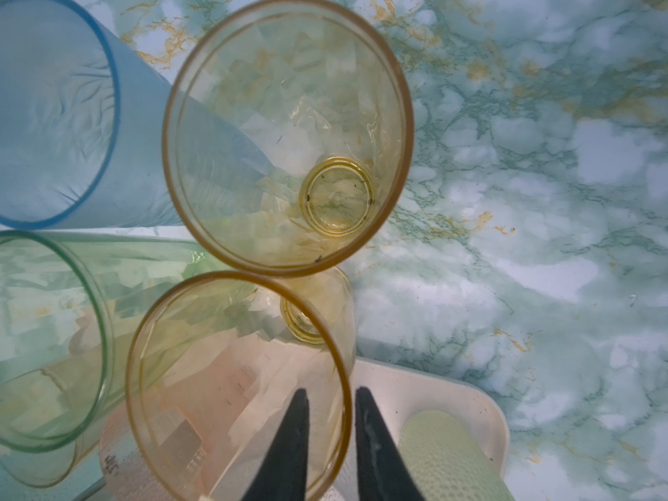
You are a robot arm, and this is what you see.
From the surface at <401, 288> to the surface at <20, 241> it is 21 centimetres.
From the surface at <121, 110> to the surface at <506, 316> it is 25 centimetres.
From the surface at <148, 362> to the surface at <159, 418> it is 2 centimetres.
